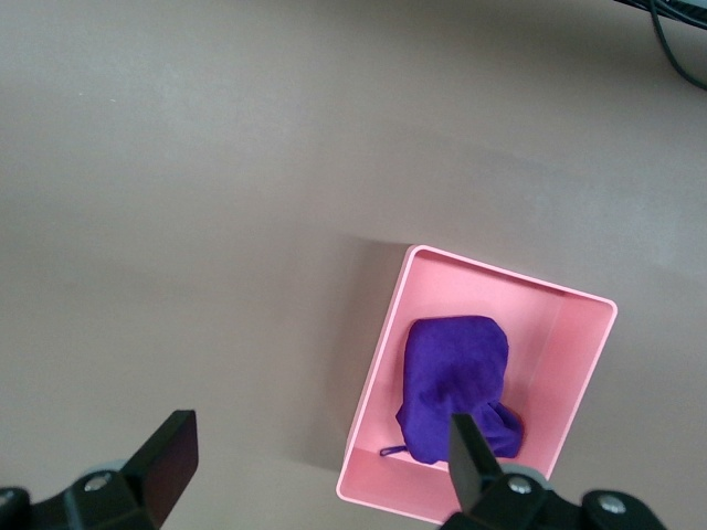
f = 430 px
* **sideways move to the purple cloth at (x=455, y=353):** 14.9cm right
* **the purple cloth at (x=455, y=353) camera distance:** 57.8cm
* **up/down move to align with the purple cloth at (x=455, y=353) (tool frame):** 10.6cm down
